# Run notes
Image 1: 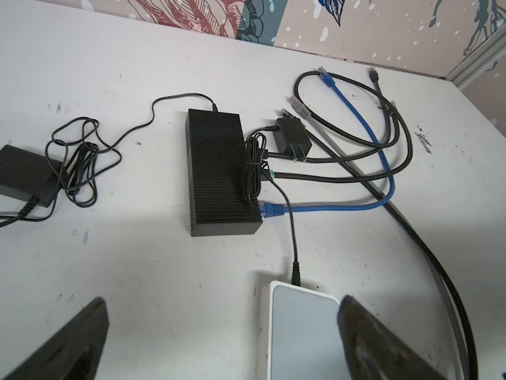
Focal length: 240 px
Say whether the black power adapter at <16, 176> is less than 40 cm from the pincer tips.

Yes.

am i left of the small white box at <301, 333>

Yes.

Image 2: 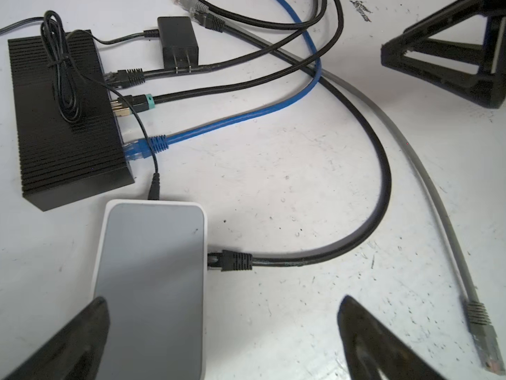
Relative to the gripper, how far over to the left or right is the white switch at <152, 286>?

Left by 4 cm.

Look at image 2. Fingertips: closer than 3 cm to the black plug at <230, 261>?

No.

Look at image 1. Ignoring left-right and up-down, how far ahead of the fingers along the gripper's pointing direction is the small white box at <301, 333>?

Approx. 5 cm.

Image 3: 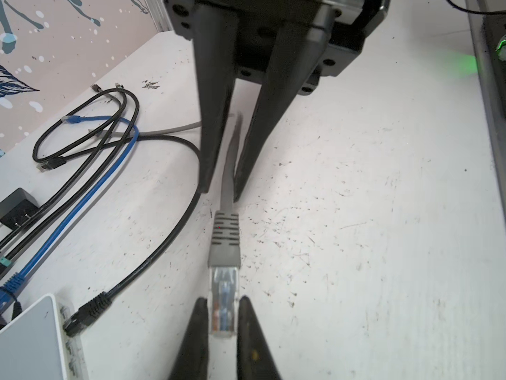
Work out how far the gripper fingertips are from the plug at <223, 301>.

Approx. 1 cm.

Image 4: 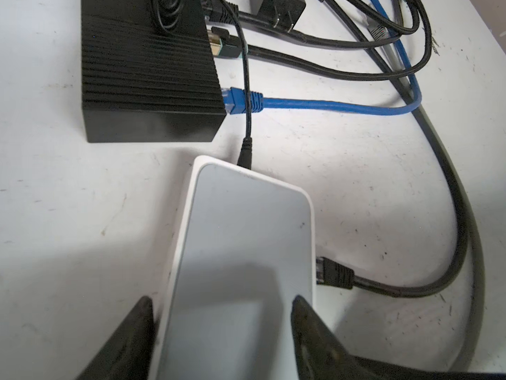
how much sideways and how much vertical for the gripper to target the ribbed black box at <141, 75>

Left by 4 cm; up by 8 cm.

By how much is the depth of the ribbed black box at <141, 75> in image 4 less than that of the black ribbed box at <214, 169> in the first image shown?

14 cm.

